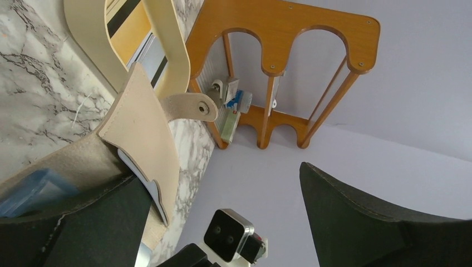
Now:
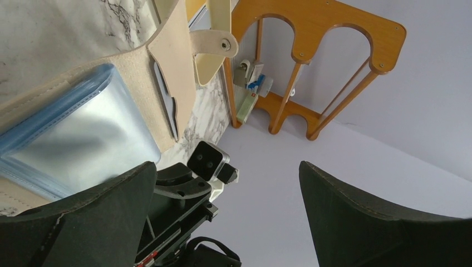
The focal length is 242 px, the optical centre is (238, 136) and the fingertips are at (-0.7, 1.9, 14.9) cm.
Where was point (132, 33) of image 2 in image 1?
[53, 83]
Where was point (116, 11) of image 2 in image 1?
[19, 62]
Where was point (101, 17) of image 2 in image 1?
out of view
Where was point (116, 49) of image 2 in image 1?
[33, 106]
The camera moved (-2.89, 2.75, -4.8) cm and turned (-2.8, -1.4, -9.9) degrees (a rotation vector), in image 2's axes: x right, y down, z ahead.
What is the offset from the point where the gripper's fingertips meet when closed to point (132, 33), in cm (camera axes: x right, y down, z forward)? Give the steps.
Match in image 1: (53, 83)
Lens distortion: small
With the camera's turn undone = (53, 83) rotated by (2.8, 1.4, 9.9) degrees = (72, 41)
Parallax in x = 72 - 132 = -60 px
Pixels from centre = 72 - 238 = -166 px
Depth = (focal length * move right - pixels from centre * move ahead) / parallax = (242 * (-2.89) - (-166) * (-4.8)) / (-60) = (-699.38 - 796.8) / (-60) = -1496.18 / (-60) = 24.9 cm
Right of the camera ≈ -11.1 cm
Down from the camera ≈ -10.8 cm
From the fingertips = (right, down, depth) - fingertips = (-11.1, -10.8, 24.9) - (-0.7, 1.9, 14.9) = (-10.4, -12.7, 10.0) cm
Between the fingers? no
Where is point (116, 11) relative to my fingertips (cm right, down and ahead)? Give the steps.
Match in image 1: (19, 62)
Lens distortion: small
With the camera's turn undone = (19, 62) rotated by (2.8, 1.4, 9.9) degrees = (42, 14)
Parallax in x = 42 - 116 = -74 px
Pixels from centre = 42 - 238 = -196 px
Depth = (focal length * move right - pixels from centre * move ahead) / parallax = (242 * (-2.89) - (-196) * (-4.8)) / (-74) = (-699.38 - 940.8) / (-74) = -1640.18 / (-74) = 22.2 cm
Right of the camera ≈ -11.3 cm
Down from the camera ≈ -11.6 cm
From the fingertips = (right, down, depth) - fingertips = (-11.3, -11.6, 22.2) - (-0.7, 1.9, 14.9) = (-10.6, -13.5, 7.3) cm
Between the fingers? no
